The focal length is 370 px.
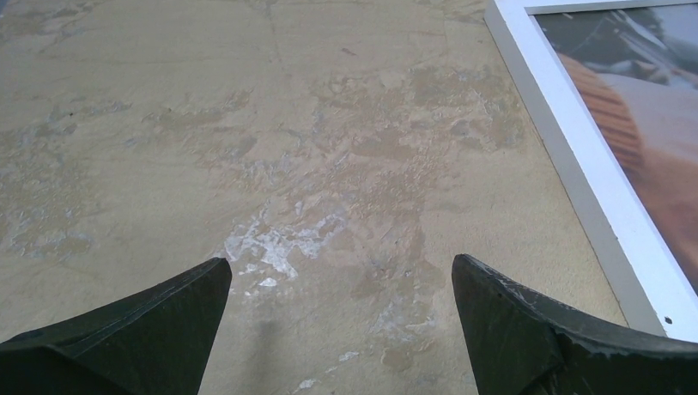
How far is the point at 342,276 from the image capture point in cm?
19.1

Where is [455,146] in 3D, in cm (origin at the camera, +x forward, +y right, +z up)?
(23.3, 6.8, 3.2)

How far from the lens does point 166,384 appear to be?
0.100 metres

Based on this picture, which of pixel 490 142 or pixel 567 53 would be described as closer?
pixel 490 142

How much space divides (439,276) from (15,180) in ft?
0.842

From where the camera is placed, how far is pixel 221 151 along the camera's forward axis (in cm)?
23.6

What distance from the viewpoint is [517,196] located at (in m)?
0.213

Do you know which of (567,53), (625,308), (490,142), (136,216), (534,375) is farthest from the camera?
(567,53)

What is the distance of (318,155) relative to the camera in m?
0.232

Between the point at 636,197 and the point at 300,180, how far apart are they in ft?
0.630

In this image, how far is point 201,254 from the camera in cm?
20.0

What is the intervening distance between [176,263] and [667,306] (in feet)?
0.787

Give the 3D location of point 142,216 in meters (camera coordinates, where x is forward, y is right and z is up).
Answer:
(0.212, -0.118, -0.011)

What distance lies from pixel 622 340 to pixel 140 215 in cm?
22.5

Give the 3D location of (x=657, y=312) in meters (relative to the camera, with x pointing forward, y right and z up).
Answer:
(0.160, 0.139, -0.052)

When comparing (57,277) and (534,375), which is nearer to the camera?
(534,375)

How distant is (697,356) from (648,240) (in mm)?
175

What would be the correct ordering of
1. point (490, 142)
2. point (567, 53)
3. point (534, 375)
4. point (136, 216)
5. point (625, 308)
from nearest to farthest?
point (534, 375) < point (625, 308) < point (136, 216) < point (490, 142) < point (567, 53)

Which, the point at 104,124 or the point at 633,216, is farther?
the point at 104,124

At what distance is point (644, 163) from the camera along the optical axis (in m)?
0.212

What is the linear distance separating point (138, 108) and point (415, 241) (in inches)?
8.18

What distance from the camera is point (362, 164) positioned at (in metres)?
0.228

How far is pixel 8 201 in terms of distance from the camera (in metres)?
0.220
